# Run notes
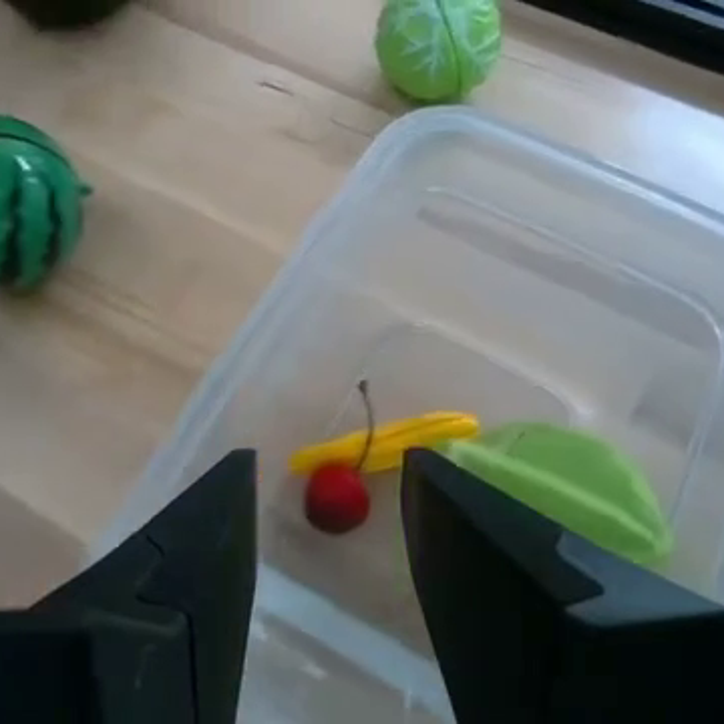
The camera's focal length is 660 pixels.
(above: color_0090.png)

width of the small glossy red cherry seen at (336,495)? My estimate is 0.8 inches.
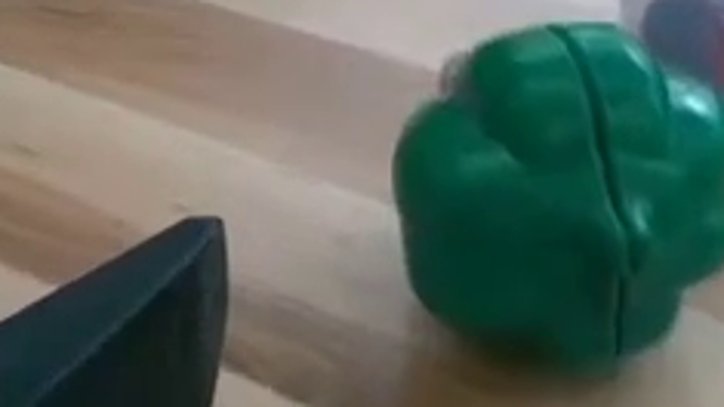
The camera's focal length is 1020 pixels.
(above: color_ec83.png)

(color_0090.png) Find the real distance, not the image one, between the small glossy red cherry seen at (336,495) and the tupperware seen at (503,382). It's about 3.1 inches.
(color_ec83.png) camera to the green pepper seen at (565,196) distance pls I'd estimate 4.9 inches.
